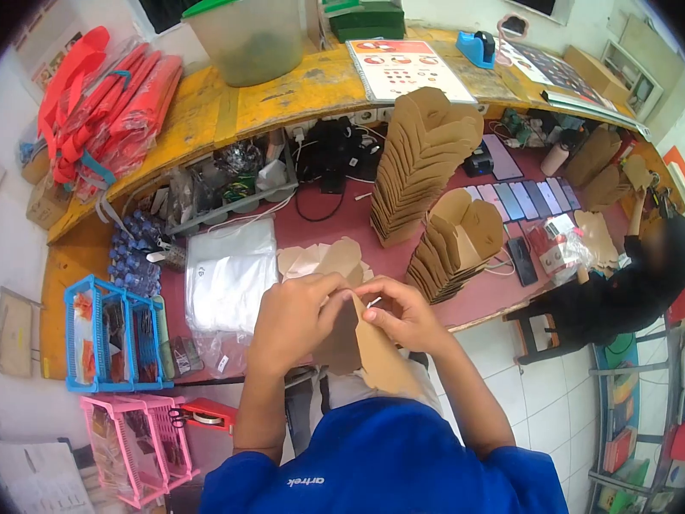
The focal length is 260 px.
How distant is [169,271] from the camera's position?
2.544 feet

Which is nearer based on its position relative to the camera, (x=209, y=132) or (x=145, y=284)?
(x=209, y=132)

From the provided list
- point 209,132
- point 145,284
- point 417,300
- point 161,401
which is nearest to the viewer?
point 417,300

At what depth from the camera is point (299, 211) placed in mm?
829

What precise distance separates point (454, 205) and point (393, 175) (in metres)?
0.127

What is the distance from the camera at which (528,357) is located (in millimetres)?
1208

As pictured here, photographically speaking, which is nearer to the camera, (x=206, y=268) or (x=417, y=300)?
(x=417, y=300)

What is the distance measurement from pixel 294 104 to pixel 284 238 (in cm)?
43.5

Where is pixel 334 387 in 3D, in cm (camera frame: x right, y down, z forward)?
(-1.7, 27.8, 51.3)

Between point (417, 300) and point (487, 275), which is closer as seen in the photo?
point (417, 300)

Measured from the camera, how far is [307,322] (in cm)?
27.0

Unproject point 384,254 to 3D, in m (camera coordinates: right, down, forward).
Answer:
(0.123, -0.007, 0.758)

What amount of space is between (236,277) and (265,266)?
0.307 feet

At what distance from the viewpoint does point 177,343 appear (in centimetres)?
69.9

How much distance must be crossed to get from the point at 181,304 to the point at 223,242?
263 mm

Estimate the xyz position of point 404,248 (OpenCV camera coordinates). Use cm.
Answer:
(17.8, -2.6, 74.9)

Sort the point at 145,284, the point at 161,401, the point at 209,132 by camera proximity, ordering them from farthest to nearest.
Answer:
the point at 145,284, the point at 161,401, the point at 209,132

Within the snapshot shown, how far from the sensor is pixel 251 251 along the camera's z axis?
0.760 metres

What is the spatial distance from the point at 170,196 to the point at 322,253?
618 mm

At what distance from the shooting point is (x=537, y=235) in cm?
70.6

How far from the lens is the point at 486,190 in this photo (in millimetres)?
807

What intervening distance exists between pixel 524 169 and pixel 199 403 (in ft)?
4.713

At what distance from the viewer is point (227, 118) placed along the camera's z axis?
1.453 feet
